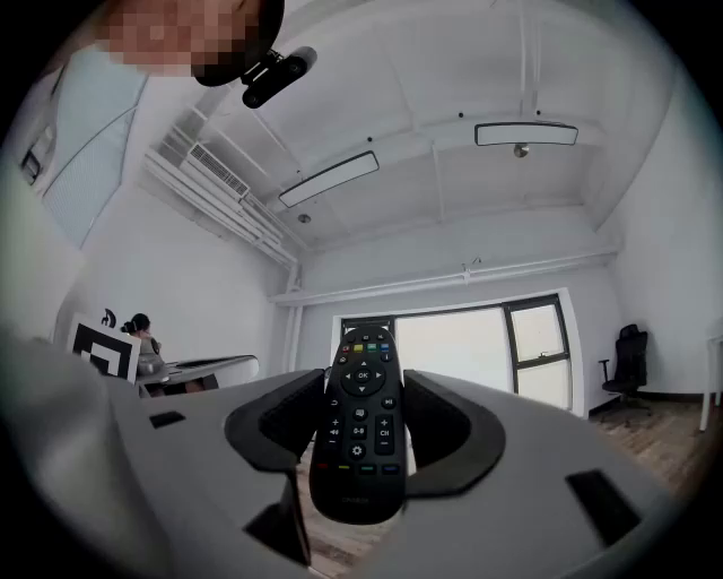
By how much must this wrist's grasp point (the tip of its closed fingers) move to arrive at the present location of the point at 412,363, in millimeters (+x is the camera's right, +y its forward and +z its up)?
(710, 2198, -1036)

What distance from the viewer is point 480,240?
80.65 inches

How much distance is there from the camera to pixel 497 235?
6.433 feet

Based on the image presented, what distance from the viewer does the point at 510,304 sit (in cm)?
193.9

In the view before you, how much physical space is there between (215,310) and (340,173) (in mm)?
2379

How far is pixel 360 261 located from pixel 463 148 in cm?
211.5

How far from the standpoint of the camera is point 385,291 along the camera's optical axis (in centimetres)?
219.6

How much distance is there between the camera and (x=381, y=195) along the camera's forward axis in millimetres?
2262

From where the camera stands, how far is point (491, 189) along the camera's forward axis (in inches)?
74.67

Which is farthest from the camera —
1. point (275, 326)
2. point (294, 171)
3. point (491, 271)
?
point (275, 326)

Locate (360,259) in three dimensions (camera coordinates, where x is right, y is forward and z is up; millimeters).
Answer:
(-56, 2745, 470)

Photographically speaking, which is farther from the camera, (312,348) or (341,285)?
(312,348)

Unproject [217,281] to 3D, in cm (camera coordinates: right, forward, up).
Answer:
(-210.0, 199.6, 10.6)

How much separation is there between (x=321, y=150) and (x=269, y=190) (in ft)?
3.38

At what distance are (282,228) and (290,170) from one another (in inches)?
40.21

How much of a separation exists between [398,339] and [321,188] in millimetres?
2267

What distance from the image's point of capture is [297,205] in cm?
245.4

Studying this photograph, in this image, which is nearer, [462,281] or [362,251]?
[462,281]

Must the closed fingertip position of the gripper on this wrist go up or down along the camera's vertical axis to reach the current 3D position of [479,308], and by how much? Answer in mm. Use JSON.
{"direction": "down", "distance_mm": 230}

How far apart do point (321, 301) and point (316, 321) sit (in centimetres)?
46.3

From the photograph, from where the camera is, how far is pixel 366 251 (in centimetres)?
275.7

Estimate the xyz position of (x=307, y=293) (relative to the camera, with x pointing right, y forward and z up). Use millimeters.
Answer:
(-828, 2425, -74)

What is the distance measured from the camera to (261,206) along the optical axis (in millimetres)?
2159

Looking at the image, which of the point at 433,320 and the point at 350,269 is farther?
the point at 350,269

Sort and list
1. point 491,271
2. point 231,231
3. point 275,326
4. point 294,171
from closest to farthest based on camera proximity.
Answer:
point 491,271, point 294,171, point 231,231, point 275,326

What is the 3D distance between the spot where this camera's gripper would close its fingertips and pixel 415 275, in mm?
1870

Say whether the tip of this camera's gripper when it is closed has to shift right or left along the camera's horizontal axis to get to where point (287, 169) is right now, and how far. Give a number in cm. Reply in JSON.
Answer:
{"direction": "left", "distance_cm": 102.0}
